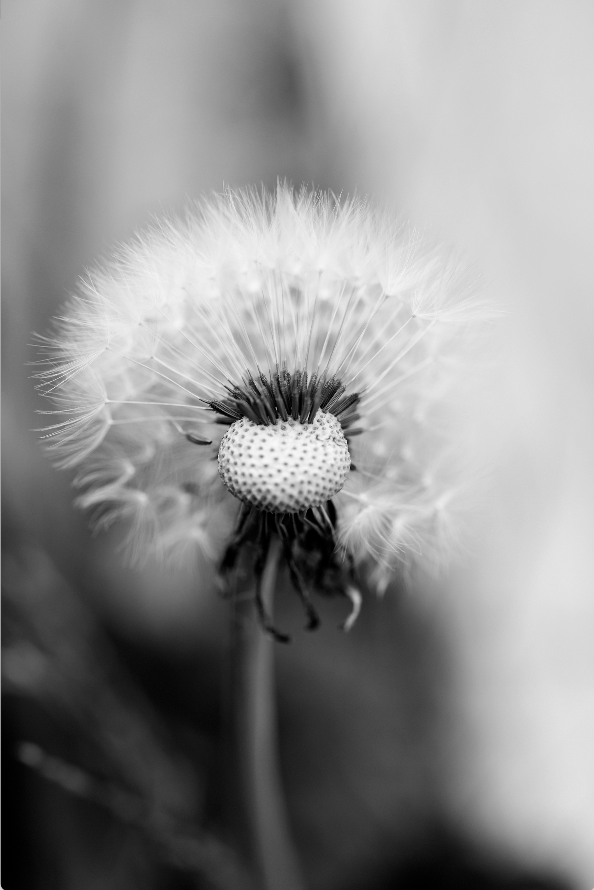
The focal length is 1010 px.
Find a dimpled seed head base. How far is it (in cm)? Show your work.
Pixel: (285, 463)
Endpoints: (219, 466), (350, 458)
Size in pixels = √((350 − 219)² + (466 − 458)²) = 131 px
Real size ≈ 1.2 cm
Distance = focal length × real size / size in pixels = 1010 × 1.2 / 131 = 9.3 cm
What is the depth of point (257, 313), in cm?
11.2
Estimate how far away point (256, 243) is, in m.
0.109
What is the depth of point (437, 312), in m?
0.113
